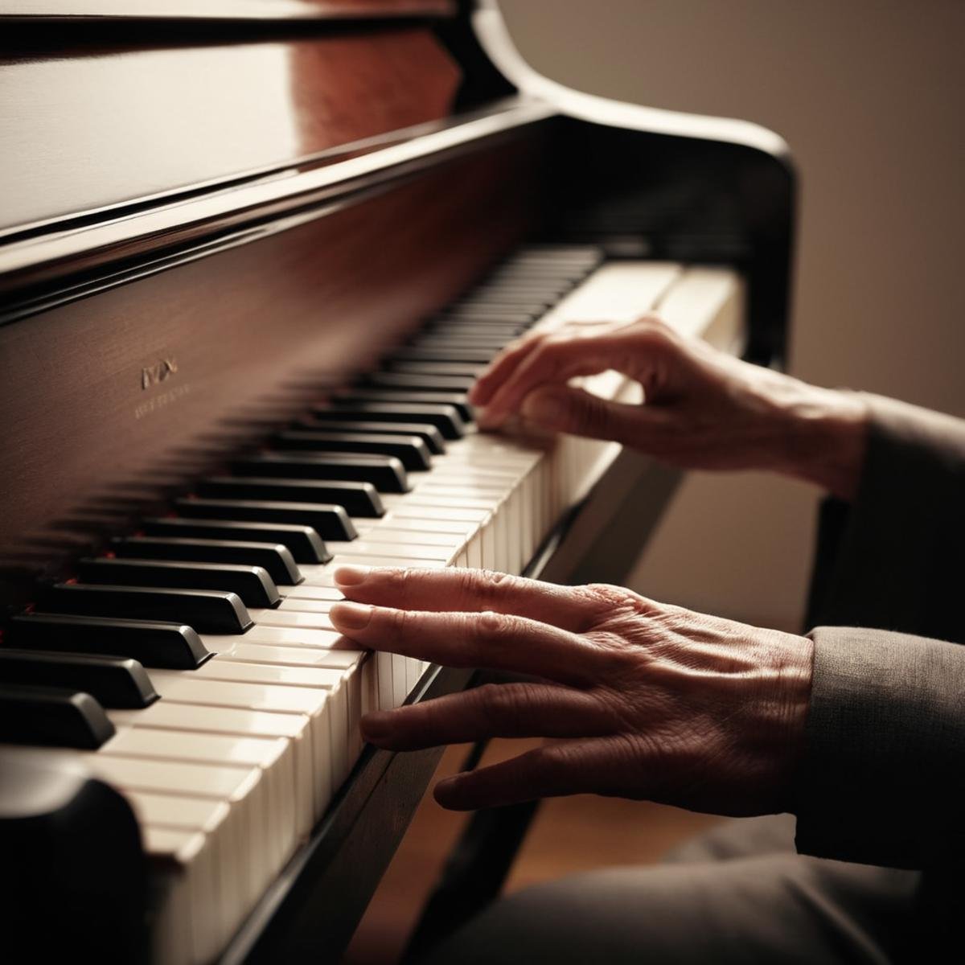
Let me know the depth of the black piano key at (150, 604). Answer: 726 mm
Along the viewing direction, how far away is the point at (589, 680)? Answer: 722 mm
what is distance of the point at (351, 700) to the camera Answer: 686 mm
Does the point at (9, 524) sit beyond the 300 mm mark from the camera? Answer: Yes
